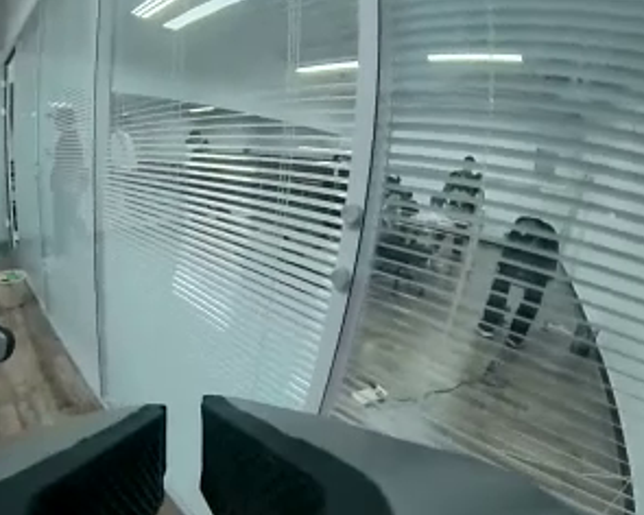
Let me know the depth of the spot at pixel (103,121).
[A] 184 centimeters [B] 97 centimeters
B
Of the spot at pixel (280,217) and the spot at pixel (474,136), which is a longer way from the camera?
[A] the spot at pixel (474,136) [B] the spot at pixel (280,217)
B
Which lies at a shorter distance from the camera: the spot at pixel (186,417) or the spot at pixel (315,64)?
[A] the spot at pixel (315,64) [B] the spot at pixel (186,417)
A
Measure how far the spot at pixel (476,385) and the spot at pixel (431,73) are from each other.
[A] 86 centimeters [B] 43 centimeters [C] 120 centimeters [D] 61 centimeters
B
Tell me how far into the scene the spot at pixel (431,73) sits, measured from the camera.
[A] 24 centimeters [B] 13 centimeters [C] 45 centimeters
C
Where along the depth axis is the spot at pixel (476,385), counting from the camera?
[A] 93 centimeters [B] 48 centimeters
B
